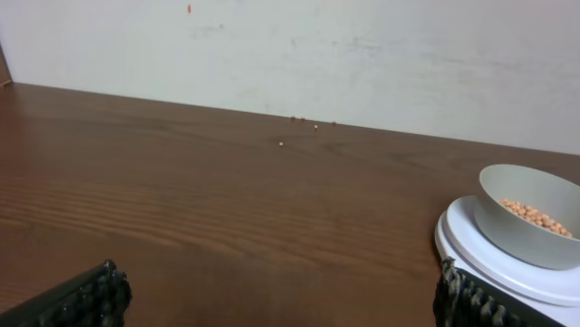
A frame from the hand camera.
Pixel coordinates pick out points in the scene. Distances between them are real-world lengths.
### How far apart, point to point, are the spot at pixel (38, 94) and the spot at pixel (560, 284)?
Approximately 30.6 inches

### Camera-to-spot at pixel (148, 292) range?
Approximately 10.5 inches

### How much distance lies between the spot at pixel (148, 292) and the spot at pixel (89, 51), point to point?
Approximately 19.6 inches

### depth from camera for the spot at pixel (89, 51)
Approximately 22.7 inches

